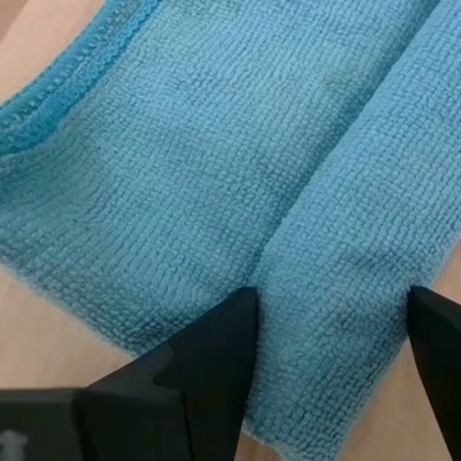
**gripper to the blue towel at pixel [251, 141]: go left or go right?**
left

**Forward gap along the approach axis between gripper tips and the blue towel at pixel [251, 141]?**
23mm

